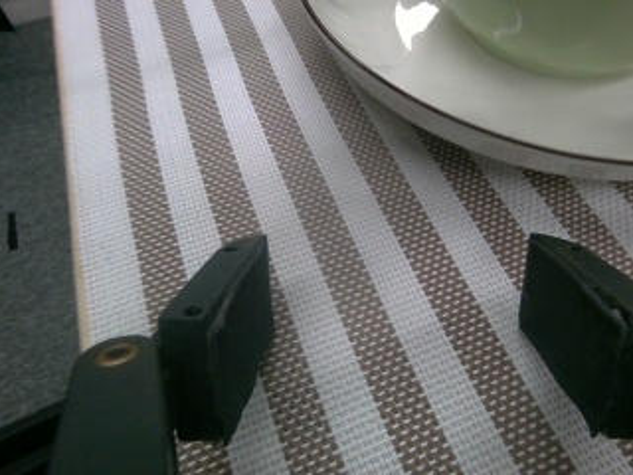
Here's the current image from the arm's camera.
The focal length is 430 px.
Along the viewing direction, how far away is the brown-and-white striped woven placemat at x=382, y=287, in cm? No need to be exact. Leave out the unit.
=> 11
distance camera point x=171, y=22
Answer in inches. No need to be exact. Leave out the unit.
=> 7
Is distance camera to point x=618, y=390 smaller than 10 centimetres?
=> yep
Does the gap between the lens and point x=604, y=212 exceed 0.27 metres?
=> nope
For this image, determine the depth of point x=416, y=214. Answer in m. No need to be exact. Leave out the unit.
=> 0.12
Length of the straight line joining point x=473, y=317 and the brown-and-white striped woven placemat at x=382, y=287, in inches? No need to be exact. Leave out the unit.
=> 1
